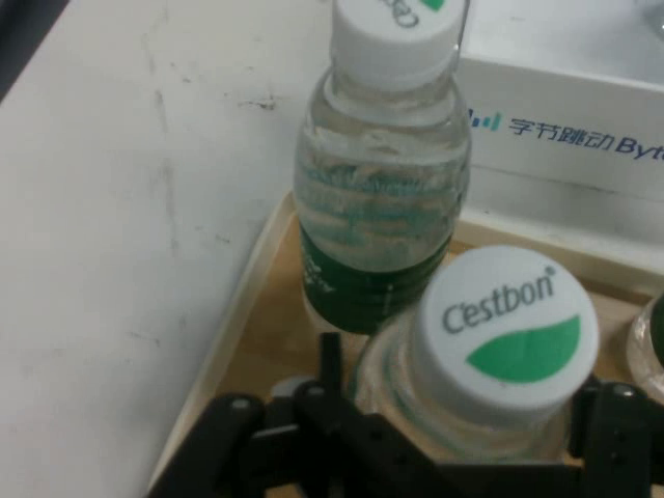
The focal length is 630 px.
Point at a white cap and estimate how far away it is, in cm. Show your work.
Pixel: (392, 46)
Endpoints: (331, 45), (454, 45)
Span in pixels = 454 − 331 = 123 px
Physical span ≈ 3.1 cm
Depth = focal length × physical span / span in pixels = 630 × 3.1 / 123 = 15.9 cm
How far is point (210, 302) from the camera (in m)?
0.323
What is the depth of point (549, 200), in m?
0.347
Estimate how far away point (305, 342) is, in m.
0.311
